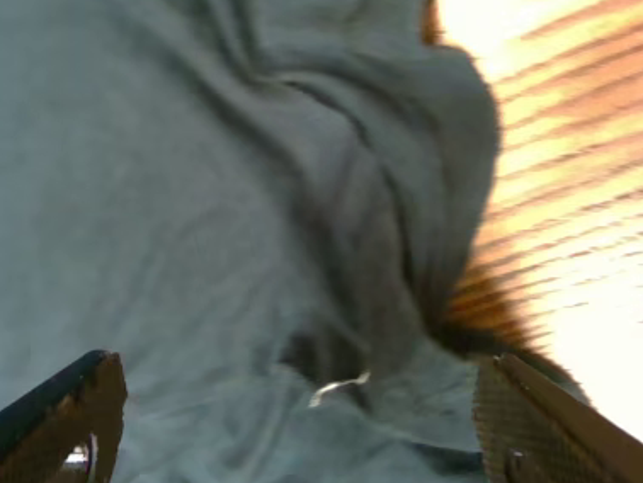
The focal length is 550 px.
Along the gripper's own up/down axis, how far is the cloth at <126, 142> from the gripper's pointing line? Report lengths in inches.
Answer:
0.4 in up
Tell me whether the jaws would still fall short of the cloth at <126, 142> once pushed 2 in along their axis.
A) No
B) Yes
Answer:
B)
Does reaching the cloth at <126, 142> mean moving the hand left or right?
A) left
B) right
Answer:
A)
